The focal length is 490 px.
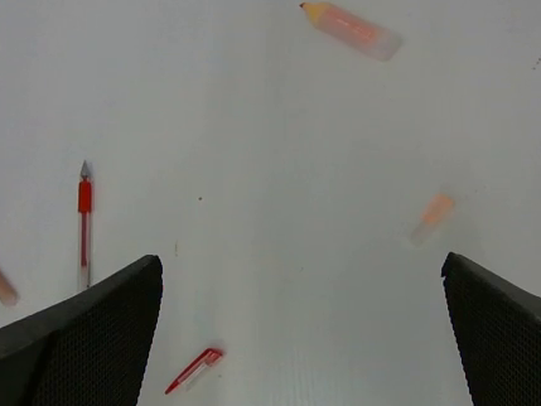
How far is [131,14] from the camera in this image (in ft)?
1.758

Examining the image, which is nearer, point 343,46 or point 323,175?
point 323,175

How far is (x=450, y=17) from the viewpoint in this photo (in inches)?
15.17

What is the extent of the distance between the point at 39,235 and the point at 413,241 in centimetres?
33.9

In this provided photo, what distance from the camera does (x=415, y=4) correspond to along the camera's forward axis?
40.3 cm

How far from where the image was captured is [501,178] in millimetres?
325

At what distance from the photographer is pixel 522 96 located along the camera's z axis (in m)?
0.340

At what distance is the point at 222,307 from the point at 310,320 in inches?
2.77

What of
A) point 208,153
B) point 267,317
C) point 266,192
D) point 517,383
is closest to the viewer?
point 517,383

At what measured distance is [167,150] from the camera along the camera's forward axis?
0.447 meters

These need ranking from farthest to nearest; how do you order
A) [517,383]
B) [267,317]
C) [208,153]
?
[208,153] → [267,317] → [517,383]

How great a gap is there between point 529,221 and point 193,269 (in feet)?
0.809

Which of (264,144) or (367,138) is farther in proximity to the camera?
(264,144)

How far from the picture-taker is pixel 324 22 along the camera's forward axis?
42.9 cm

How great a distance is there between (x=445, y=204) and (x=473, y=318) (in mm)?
226

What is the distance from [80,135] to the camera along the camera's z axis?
1.632 feet

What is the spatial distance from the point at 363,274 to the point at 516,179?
12.2cm

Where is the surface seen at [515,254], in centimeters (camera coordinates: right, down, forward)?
(15.7, 3.3, 30.6)

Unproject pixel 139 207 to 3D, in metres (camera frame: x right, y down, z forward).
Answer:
(-0.113, 0.004, 0.437)

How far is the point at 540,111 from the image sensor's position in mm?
331

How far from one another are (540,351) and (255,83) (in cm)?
37.9

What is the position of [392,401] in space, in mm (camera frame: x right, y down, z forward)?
(77, 125, 304)

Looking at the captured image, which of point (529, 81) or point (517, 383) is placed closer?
point (517, 383)
